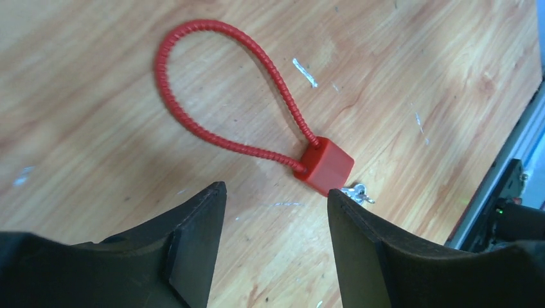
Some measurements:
The remaining forward travel before the fingers are even with the red lock located at 328,163 is 0.033 metres.
Seen from the wrist camera, the red lock located at 328,163 is offset from the fingertips by 0.033 metres right.
